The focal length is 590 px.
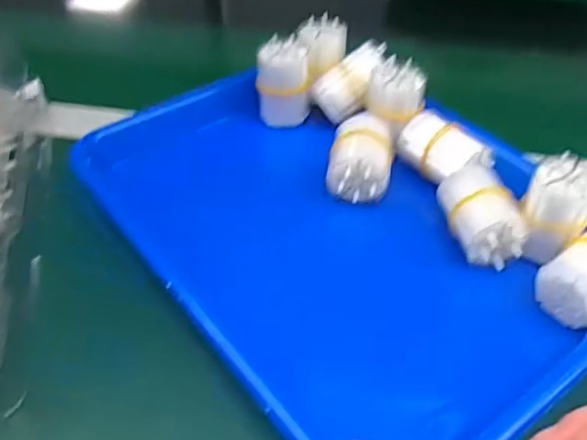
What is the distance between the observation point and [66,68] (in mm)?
2120

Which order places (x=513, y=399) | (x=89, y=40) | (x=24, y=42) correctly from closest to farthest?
1. (x=513, y=399)
2. (x=24, y=42)
3. (x=89, y=40)

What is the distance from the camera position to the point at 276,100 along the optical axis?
0.461m

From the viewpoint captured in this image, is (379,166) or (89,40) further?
(89,40)

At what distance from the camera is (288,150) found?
46.7 cm

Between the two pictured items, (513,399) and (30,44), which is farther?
(30,44)

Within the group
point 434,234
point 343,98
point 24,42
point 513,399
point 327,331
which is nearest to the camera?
point 513,399

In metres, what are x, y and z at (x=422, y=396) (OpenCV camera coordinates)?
(0.071, 0.097, 0.326)

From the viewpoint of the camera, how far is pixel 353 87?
0.445 m

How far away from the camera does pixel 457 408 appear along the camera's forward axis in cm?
31.8

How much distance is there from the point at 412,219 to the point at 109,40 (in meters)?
2.052

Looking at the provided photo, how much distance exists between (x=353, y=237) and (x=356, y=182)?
39 mm

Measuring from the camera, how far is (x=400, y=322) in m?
0.357

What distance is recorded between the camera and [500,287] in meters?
0.361

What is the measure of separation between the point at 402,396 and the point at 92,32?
2.118 metres

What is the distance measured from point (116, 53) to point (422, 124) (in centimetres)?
204.4

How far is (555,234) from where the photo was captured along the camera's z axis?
0.352 metres

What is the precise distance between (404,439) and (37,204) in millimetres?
284

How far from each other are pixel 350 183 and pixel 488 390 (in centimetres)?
15.1

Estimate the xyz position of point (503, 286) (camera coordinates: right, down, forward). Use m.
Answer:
(0.127, 0.040, 0.360)

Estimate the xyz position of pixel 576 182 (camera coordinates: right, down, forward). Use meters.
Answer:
(0.159, -0.021, 0.335)

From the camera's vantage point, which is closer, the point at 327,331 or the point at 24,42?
the point at 327,331

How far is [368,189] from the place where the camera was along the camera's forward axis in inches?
15.45
